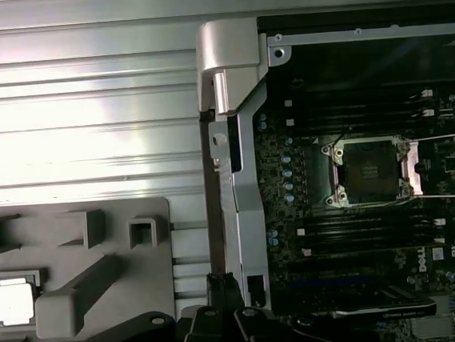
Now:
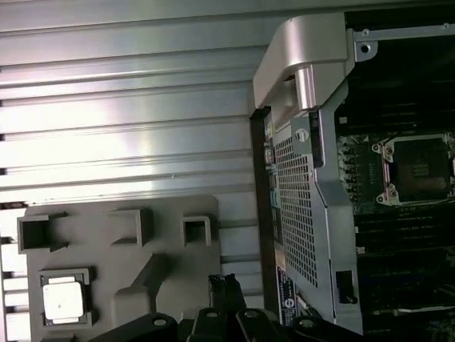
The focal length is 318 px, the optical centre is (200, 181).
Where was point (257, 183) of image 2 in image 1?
[206, 185]
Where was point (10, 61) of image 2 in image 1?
out of view
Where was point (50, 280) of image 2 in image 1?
[1, 282]
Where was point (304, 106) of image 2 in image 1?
[220, 111]
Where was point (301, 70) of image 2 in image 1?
[217, 75]
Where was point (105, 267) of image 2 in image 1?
[57, 269]
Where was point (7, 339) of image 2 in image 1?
out of view
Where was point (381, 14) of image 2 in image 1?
[294, 19]
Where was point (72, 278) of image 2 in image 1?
[23, 279]
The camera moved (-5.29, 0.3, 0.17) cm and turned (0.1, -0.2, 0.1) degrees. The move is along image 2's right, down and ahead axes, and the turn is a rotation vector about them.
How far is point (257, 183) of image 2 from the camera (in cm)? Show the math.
Same point in image 1: (206, 185)
Lens distortion: small
Corrected for the turn = (206, 185) rotated by (-0.1, 0.2, -0.1) degrees = (207, 186)
Parallax in x = 207 - 257 = -50 px
Pixels from centre = 207 - 200 = 7 px
Depth = (focal length * move right - pixels from centre * move ahead) / parallax = (318 * (-5.29) - 7 * 0.17) / (-50) = (-1682.22 - 1.19) / (-50) = -1683.41 / (-50) = 33.7 cm
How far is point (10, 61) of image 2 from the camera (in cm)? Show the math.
Same point in image 1: out of view, so can't triangulate
Depth ≈ 36.6 cm
